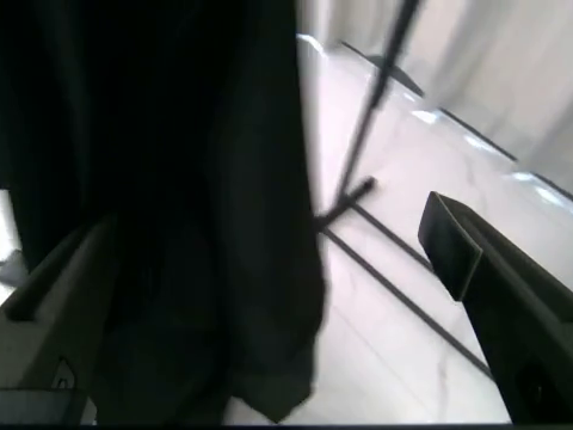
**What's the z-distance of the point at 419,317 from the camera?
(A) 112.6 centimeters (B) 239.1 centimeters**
A

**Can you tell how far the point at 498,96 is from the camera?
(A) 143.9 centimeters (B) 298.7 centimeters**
A

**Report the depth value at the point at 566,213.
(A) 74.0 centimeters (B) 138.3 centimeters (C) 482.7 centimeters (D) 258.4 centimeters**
B

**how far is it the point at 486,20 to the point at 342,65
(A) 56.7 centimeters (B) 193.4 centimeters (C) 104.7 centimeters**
A

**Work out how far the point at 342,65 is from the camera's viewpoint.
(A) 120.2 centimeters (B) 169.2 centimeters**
B

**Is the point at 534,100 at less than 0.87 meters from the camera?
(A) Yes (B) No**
B

